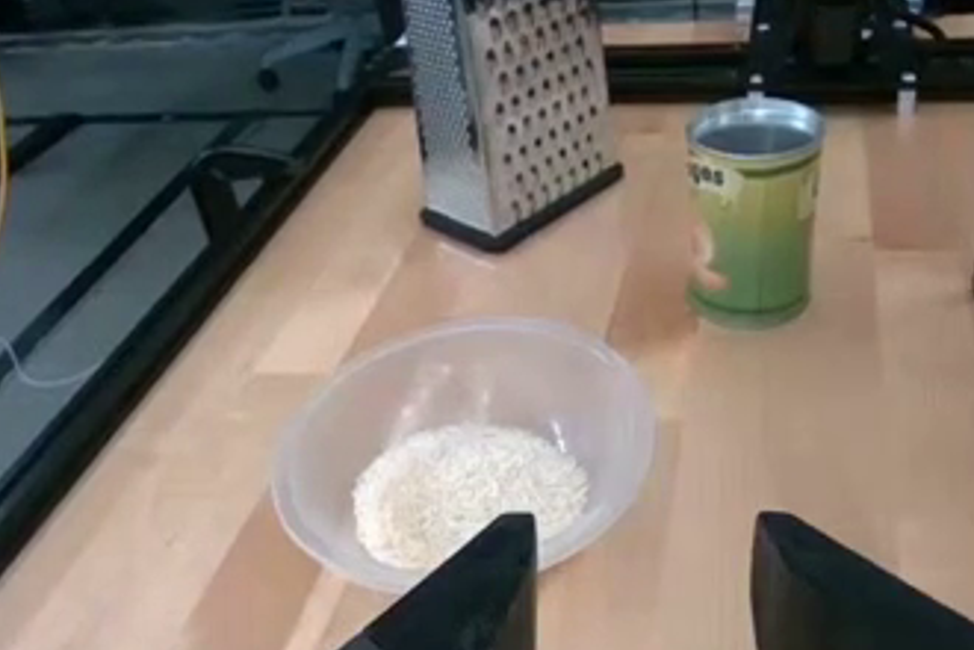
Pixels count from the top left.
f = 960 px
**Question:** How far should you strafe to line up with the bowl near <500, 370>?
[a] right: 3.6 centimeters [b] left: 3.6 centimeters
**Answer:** [b] left: 3.6 centimeters

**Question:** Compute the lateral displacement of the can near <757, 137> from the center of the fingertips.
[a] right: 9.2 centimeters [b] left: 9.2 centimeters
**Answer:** [a] right: 9.2 centimeters

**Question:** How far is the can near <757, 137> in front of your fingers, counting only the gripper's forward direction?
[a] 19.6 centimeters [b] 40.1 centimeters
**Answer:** [b] 40.1 centimeters

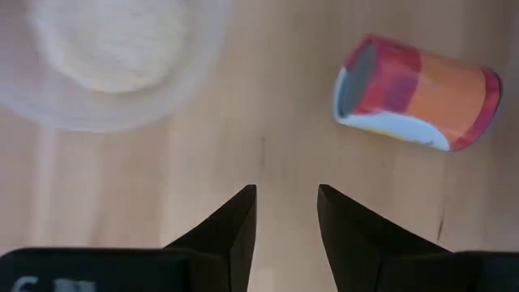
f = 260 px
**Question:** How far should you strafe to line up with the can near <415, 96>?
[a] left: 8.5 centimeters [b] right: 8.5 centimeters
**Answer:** [b] right: 8.5 centimeters

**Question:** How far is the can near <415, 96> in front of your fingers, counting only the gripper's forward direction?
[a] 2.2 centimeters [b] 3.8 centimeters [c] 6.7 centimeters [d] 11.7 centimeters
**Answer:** [c] 6.7 centimeters

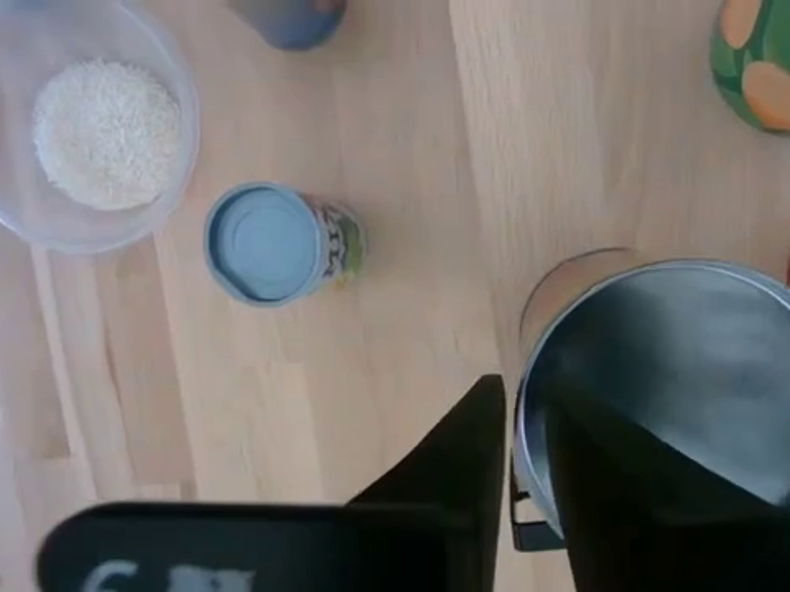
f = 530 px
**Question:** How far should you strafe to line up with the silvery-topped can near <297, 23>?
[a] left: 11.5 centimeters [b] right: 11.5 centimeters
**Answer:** [a] left: 11.5 centimeters

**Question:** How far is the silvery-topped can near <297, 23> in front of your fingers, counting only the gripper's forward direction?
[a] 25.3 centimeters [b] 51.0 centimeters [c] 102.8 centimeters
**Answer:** [a] 25.3 centimeters

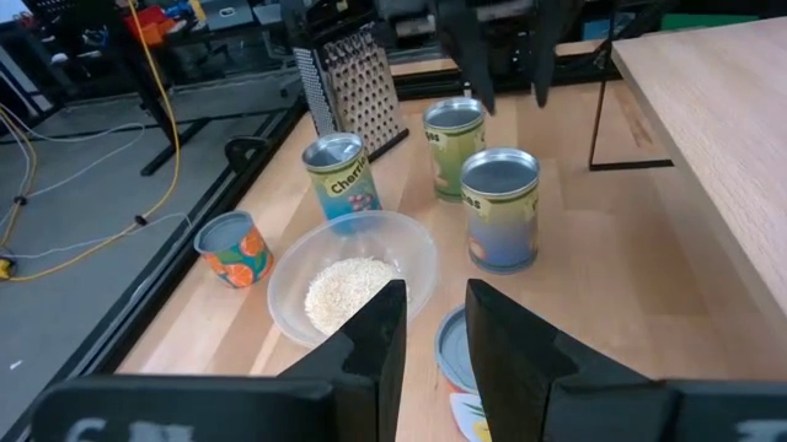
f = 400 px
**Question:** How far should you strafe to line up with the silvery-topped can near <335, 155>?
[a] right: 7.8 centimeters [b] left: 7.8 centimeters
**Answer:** [b] left: 7.8 centimeters

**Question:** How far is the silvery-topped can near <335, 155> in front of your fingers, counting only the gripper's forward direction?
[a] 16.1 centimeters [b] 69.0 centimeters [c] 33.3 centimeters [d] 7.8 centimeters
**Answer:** [c] 33.3 centimeters

